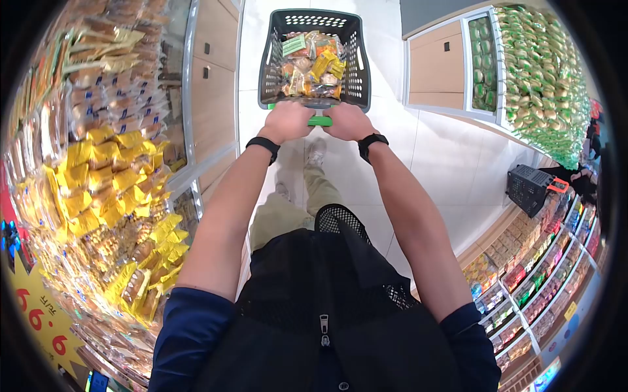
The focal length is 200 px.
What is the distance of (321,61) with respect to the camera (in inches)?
31.47

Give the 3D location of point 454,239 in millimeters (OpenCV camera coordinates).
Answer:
(1433, 440, 1532)

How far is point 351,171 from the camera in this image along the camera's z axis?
1155 millimetres

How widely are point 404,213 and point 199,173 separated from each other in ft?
2.335

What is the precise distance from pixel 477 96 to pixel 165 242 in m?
1.182

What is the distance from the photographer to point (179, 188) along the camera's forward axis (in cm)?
58.6

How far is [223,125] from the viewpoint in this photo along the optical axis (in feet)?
2.965

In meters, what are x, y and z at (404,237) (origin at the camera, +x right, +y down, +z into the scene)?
(0.151, 0.068, 0.282)

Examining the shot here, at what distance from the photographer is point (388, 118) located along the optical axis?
119.1 centimetres

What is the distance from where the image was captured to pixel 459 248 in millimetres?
1600

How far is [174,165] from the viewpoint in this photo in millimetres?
551

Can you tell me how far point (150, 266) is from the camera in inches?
15.10

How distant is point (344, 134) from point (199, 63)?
62.5 cm

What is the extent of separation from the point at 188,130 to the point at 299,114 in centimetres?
45.4

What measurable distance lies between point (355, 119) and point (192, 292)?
1.377ft

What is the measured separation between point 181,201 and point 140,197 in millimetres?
271

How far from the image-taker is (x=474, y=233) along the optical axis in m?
1.539

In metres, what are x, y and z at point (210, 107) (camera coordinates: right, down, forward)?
(-0.424, -0.379, 0.757)
